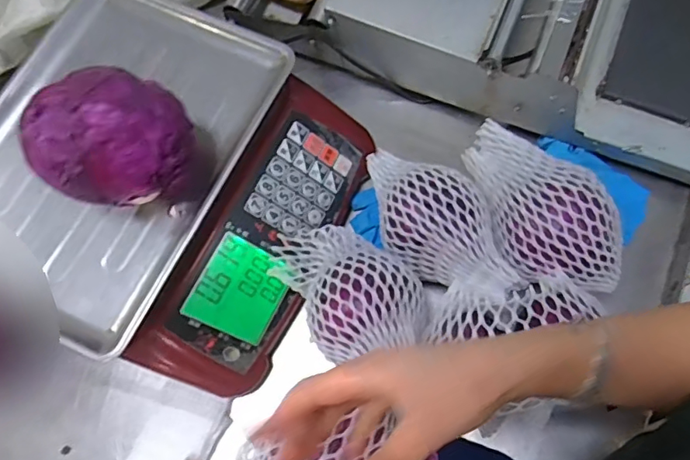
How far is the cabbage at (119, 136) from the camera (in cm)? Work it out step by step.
Opposite edges: (19, 137), (196, 137)
True size ≈ 14.9 cm
Size in pixels = 196 - 19 = 177 px
Focal length ≈ 530 px
Distance from the camera = focal length × true size / size in pixels = 530 × 14.9 / 177 = 44.6 cm
